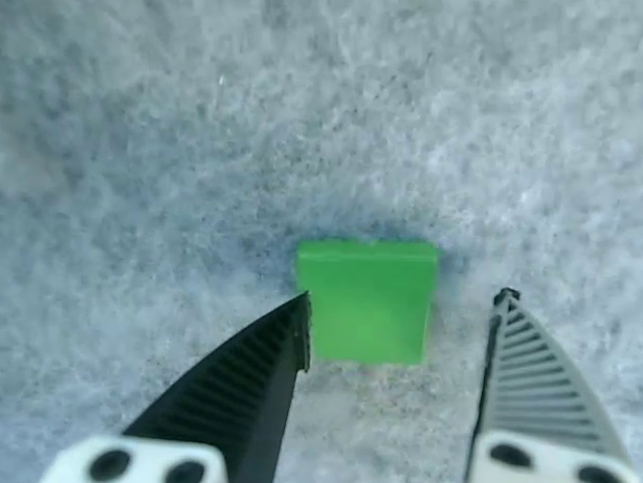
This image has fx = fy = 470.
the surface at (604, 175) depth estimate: 0.11 metres
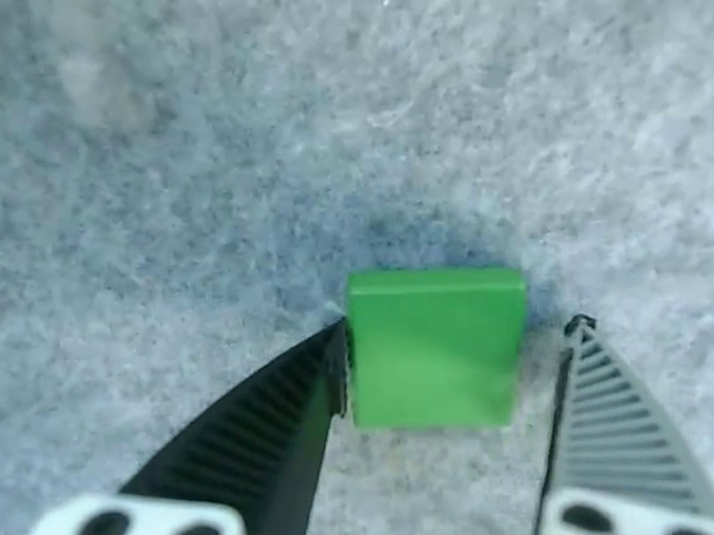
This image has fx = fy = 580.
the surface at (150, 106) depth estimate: 0.11 metres
